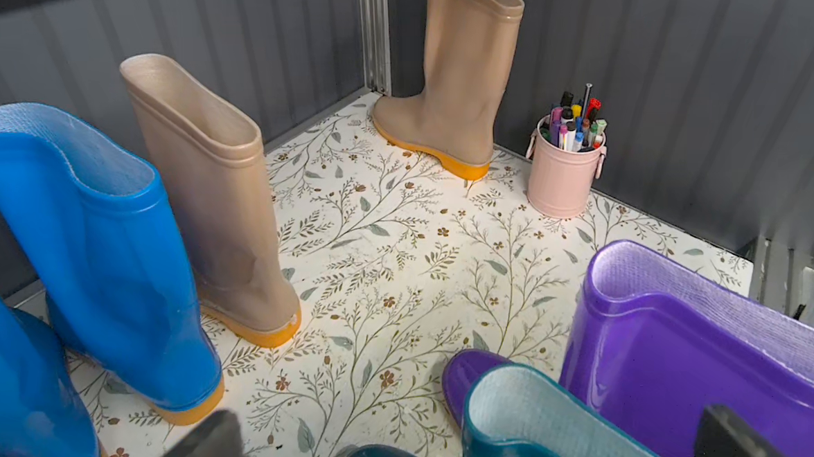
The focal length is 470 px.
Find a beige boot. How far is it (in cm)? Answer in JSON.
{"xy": [204, 141], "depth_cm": 33.8}
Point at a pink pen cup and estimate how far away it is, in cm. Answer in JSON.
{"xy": [564, 173], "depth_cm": 64.5}
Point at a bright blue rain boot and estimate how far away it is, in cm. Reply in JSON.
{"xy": [80, 196], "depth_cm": 29.2}
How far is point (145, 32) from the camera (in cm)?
57.4
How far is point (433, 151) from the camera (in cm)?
76.3
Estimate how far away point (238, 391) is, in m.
0.468
